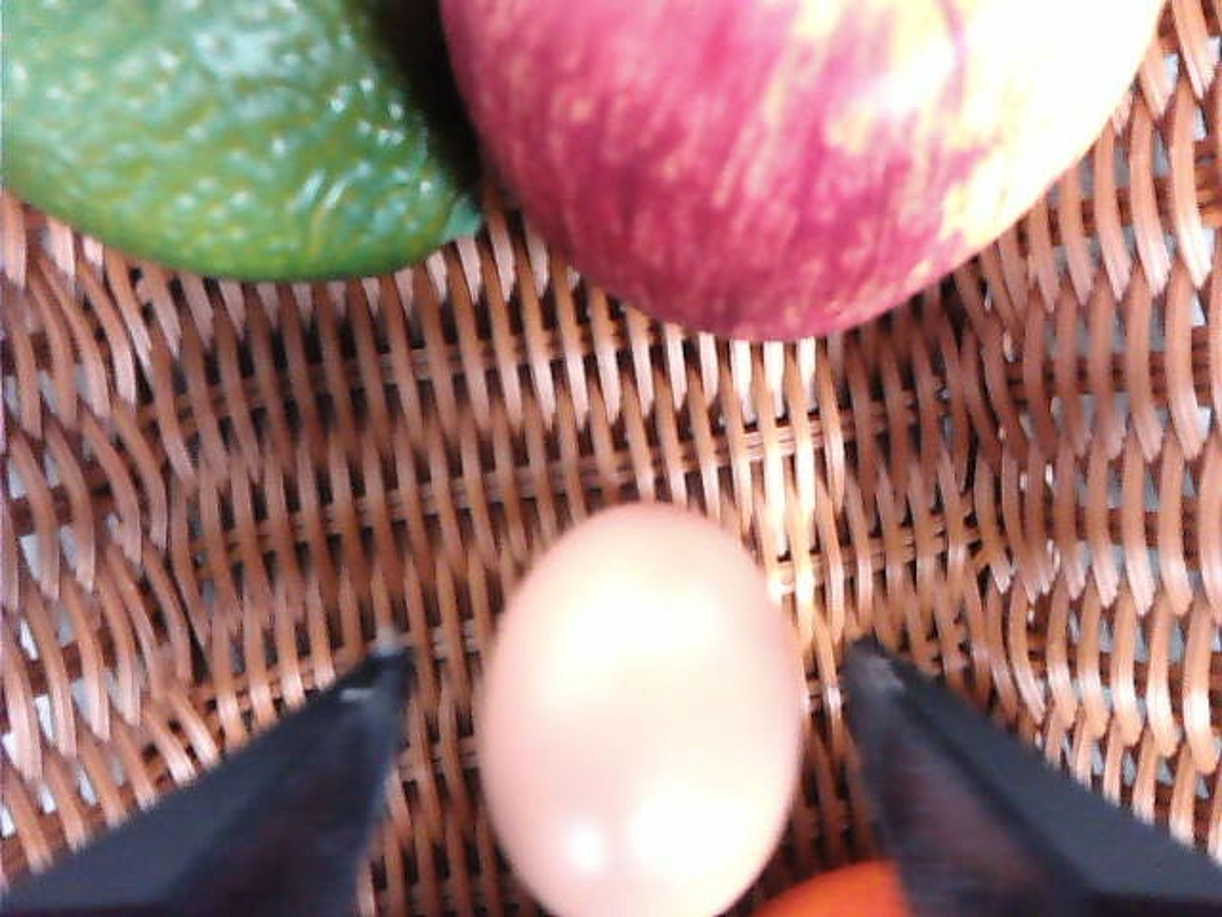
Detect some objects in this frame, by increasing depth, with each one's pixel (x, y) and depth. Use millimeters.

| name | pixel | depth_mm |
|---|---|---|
| red apple | [751, 169] | 71 |
| green avocado | [268, 140] | 90 |
| brown egg | [642, 717] | 99 |
| brown wicker basket | [214, 497] | 136 |

